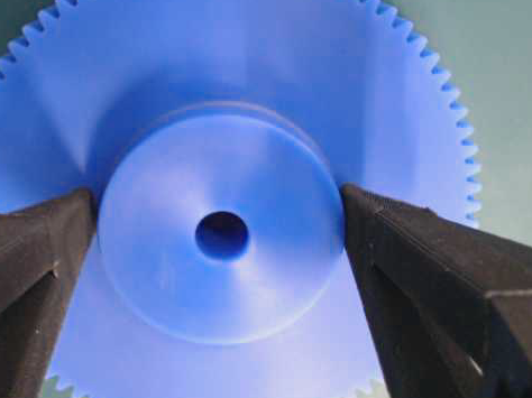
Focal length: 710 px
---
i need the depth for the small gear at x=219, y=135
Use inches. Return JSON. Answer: {"result_in": 6.4}
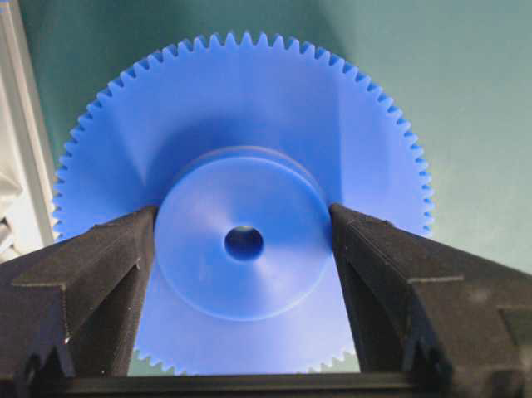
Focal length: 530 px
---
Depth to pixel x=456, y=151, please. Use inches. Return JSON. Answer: {"result_in": 9.2}
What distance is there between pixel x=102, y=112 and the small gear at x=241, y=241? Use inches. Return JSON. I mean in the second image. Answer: {"result_in": 2.4}
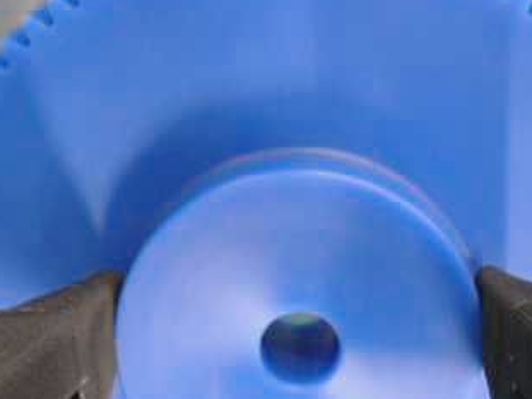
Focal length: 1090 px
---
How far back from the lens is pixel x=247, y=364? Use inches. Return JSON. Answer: {"result_in": 6.6}
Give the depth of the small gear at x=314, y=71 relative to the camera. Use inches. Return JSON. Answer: {"result_in": 6.6}
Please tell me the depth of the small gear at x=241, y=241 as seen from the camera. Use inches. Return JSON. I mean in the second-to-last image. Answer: {"result_in": 6.9}
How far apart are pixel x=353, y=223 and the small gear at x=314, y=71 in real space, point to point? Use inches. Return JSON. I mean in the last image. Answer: {"result_in": 1.0}
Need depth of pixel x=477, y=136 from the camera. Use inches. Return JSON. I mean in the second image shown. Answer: {"result_in": 9.1}
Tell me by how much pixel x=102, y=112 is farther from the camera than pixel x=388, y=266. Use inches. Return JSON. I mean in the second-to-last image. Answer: {"result_in": 2.1}
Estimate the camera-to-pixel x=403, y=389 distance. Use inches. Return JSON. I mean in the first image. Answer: {"result_in": 5.3}
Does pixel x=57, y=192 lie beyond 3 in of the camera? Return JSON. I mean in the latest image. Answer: {"result": true}
